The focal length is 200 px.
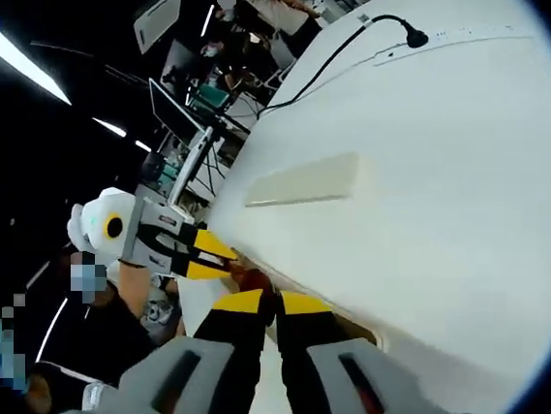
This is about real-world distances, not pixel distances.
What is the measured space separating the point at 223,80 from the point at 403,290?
2410 millimetres

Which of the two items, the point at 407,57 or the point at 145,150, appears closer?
the point at 407,57

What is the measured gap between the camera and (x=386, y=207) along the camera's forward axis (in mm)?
145

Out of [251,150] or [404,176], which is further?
[251,150]

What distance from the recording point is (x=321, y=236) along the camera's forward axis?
19.1cm

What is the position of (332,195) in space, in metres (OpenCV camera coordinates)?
(0.059, -0.012, 0.205)

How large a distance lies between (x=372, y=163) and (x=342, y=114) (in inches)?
4.60

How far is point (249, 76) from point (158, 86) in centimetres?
199.7

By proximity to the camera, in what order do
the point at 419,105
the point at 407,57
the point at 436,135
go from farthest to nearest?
the point at 407,57 > the point at 419,105 > the point at 436,135

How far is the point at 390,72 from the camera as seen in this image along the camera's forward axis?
0.199 metres

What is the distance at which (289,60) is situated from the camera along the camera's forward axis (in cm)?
163.3

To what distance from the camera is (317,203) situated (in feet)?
0.720

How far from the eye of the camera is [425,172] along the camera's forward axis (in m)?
0.125

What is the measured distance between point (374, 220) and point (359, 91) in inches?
8.03

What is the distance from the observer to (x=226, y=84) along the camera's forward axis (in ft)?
6.385

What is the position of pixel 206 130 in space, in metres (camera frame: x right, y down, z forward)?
(-0.166, -0.183, 0.447)

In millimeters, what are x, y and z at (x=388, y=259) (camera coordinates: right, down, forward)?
(81, 38, 126)

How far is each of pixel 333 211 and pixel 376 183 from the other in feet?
0.165

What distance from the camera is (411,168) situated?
0.138 m

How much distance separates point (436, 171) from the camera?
117 millimetres

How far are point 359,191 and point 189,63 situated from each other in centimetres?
174.2

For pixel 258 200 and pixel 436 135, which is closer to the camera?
pixel 436 135

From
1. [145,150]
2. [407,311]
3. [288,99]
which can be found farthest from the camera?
[145,150]
